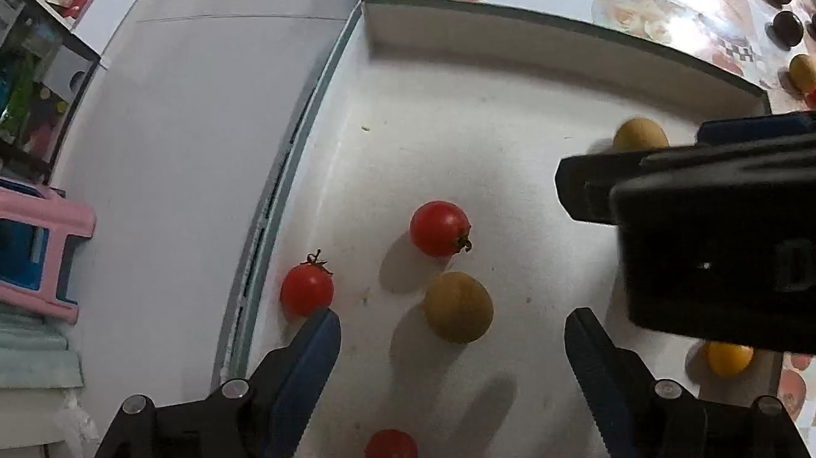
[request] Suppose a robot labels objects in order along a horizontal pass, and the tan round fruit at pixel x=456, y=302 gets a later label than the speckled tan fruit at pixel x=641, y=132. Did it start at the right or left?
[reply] Right.
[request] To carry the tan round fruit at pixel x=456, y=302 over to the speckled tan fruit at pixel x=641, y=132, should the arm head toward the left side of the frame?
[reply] No.
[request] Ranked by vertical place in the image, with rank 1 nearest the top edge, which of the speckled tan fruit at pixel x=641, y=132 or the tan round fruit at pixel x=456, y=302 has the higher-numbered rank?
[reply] The tan round fruit.
